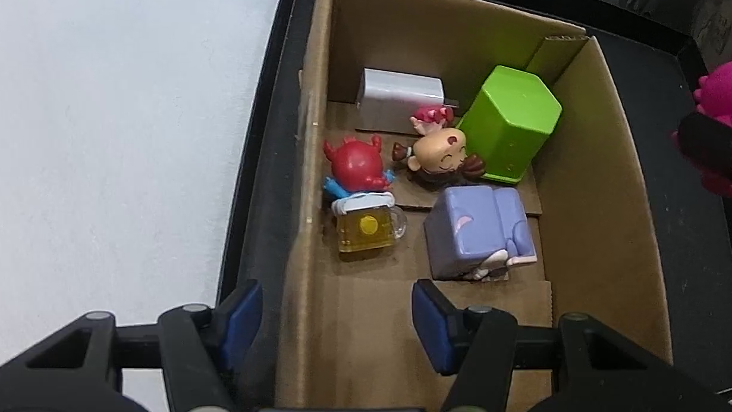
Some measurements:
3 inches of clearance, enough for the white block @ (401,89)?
yes
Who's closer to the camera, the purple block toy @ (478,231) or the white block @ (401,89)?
The purple block toy is closer to the camera.
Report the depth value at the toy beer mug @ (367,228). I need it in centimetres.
Maybe 22.1 centimetres.
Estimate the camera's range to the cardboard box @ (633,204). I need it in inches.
That's 6.8 inches.
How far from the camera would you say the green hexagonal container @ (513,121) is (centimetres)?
The green hexagonal container @ (513,121) sits about 21.8 centimetres away.
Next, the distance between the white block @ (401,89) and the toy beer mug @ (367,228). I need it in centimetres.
Best guess: 8.1 centimetres.
